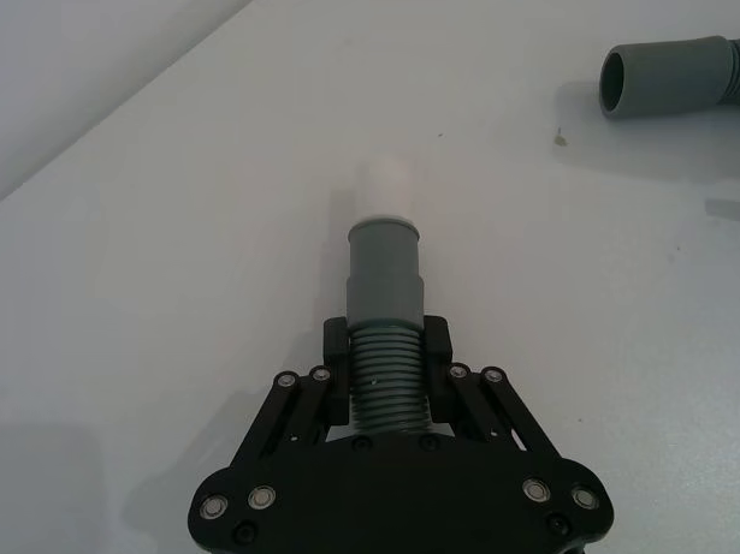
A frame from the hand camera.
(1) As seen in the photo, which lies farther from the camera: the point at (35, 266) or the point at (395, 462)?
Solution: the point at (35, 266)
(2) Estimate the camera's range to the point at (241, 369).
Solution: 0.164 m
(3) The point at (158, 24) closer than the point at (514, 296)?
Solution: no
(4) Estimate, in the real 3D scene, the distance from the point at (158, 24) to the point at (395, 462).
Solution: 0.242 m
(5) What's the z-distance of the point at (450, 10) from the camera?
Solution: 0.241 m
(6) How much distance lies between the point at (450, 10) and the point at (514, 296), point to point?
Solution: 0.158 m
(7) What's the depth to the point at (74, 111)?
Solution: 0.223 m
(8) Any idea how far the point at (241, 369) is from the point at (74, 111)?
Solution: 0.158 m
